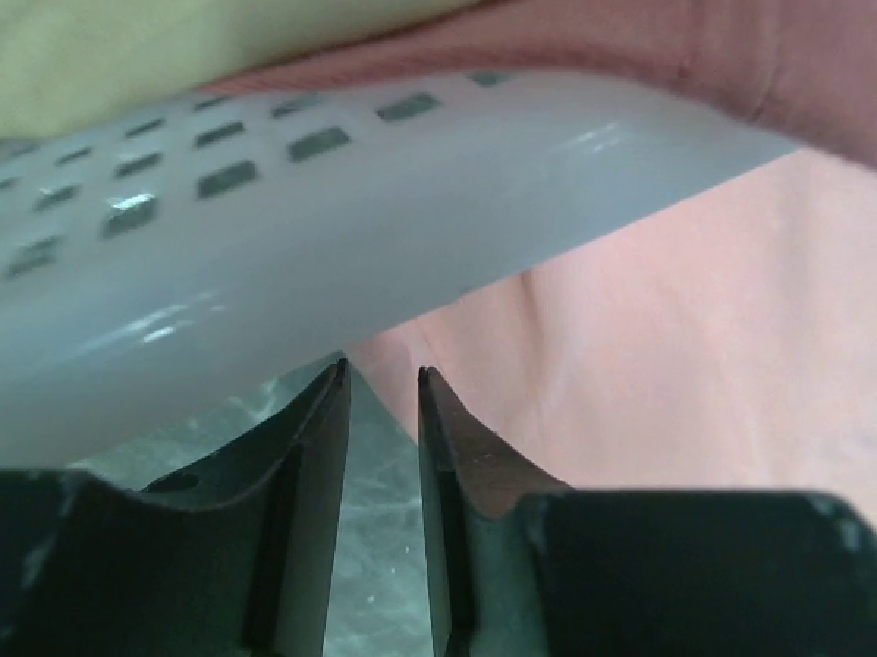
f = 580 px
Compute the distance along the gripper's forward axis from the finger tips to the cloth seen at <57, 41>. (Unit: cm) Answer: approx. 4.0cm
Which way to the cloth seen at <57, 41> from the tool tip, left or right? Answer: left
